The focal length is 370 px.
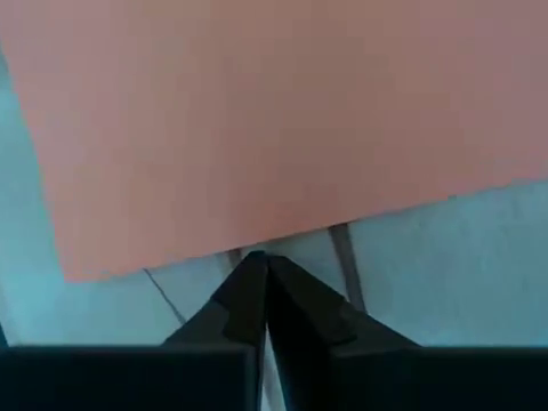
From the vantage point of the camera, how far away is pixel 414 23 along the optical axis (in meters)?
0.10

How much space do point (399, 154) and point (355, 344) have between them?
0.06 meters

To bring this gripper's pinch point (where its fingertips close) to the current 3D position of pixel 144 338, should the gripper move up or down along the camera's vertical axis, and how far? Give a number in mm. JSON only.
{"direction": "down", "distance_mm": 25}

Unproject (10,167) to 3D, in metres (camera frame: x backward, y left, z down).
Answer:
(-0.120, 0.092, -0.013)

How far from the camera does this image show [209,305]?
6.8 centimetres

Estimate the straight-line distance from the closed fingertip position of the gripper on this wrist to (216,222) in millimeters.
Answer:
22

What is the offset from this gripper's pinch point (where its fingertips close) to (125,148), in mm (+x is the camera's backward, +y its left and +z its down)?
(-2, 46, -37)

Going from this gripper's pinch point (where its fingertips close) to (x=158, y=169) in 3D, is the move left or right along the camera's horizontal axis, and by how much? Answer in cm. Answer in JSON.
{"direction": "left", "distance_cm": 3.5}

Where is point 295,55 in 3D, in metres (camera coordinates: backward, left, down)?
(-0.101, -0.005, -0.041)

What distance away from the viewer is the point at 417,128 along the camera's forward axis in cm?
9.8

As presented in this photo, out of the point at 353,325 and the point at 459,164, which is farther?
the point at 459,164

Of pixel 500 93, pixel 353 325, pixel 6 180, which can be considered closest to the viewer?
pixel 353 325

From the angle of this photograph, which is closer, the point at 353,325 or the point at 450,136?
the point at 353,325

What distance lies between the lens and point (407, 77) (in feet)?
0.32

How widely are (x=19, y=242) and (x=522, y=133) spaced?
0.510 ft

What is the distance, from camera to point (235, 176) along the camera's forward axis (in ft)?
0.35

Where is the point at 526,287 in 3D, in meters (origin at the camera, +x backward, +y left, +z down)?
(-0.098, -0.063, 0.020)

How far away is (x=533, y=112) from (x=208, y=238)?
0.292 ft

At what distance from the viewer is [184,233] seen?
11.2 cm

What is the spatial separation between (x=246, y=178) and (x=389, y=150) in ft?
0.13

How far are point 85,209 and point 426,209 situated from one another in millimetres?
103

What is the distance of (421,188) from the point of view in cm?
10.0

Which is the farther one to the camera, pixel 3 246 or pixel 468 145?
pixel 3 246

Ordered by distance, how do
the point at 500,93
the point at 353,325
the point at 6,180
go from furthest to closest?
1. the point at 6,180
2. the point at 500,93
3. the point at 353,325

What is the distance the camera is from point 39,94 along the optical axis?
0.12 metres

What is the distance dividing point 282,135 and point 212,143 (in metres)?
0.02

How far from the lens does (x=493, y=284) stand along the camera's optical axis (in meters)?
0.10
